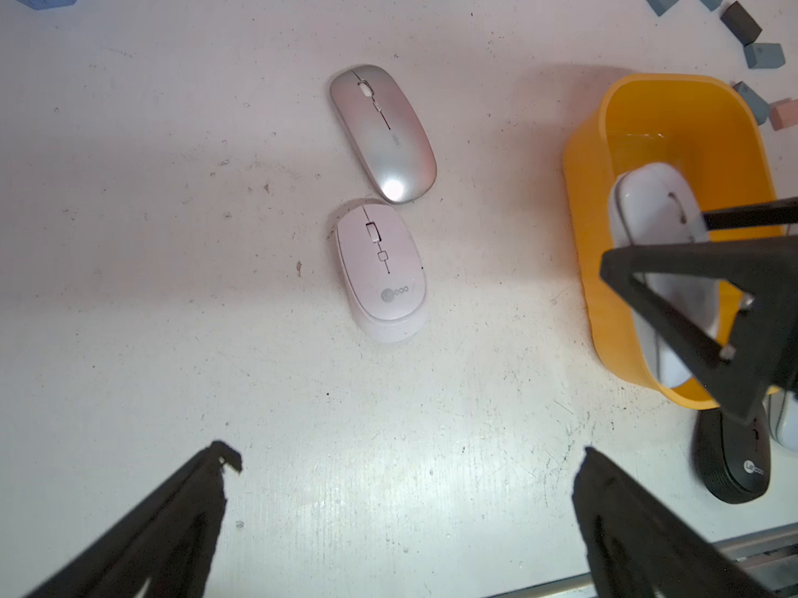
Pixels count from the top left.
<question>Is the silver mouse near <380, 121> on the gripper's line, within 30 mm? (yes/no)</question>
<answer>no</answer>
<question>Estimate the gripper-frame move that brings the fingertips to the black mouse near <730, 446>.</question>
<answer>right: 283 mm, then down: 181 mm, then forward: 150 mm</answer>
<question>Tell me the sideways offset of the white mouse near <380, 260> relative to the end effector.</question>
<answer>left: 12 mm</answer>
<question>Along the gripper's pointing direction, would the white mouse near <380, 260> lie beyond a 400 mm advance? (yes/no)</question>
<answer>no</answer>
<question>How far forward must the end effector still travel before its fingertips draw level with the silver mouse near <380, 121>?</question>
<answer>about 250 mm</answer>
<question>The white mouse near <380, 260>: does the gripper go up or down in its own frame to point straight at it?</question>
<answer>down</answer>
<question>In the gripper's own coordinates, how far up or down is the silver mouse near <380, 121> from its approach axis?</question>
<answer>up: 51 mm</answer>
